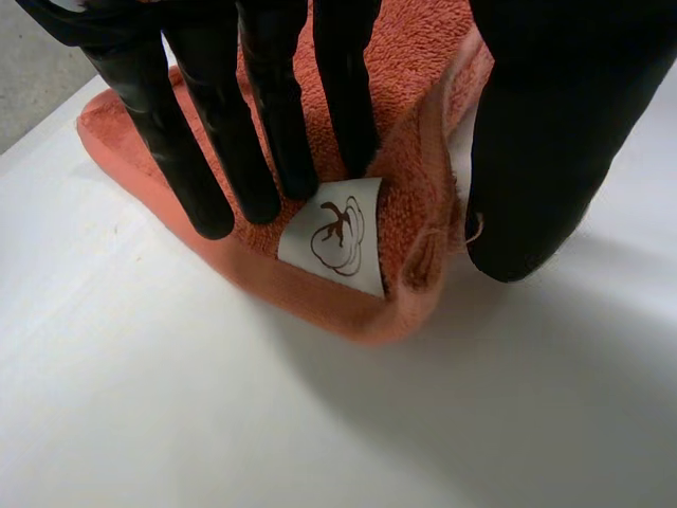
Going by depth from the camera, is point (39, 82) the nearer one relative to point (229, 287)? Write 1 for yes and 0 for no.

0

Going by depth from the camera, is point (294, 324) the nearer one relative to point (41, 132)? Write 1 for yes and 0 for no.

1

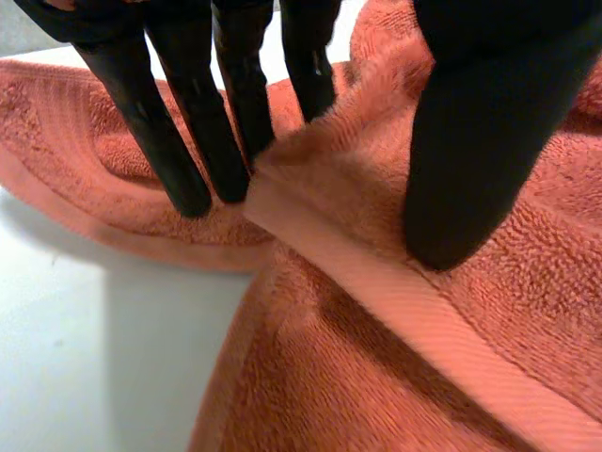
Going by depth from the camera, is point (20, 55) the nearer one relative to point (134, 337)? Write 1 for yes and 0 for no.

0

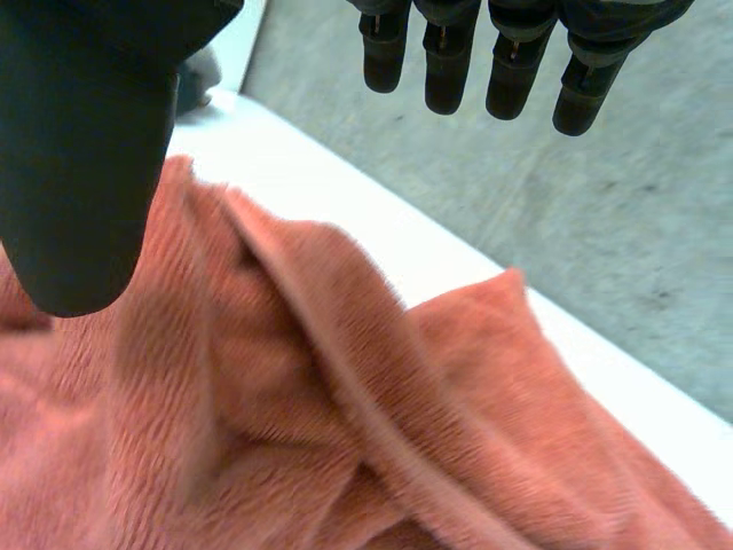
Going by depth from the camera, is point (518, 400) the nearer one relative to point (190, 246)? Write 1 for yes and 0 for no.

0

